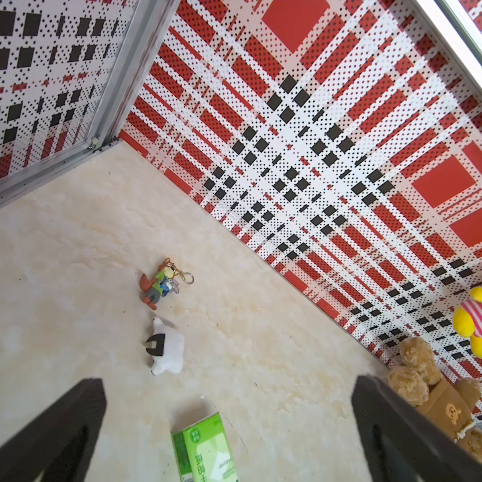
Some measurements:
- From the camera's view, which side of the gripper is the fox keychain on, right or left?
A. right
B. left
- B. left
- Viewing this photo on a small screen that starts at the top and scrolls down, which of the fox keychain or the green packet at (203, 457) comes into view first?
A. the fox keychain
B. the green packet
- A. the fox keychain
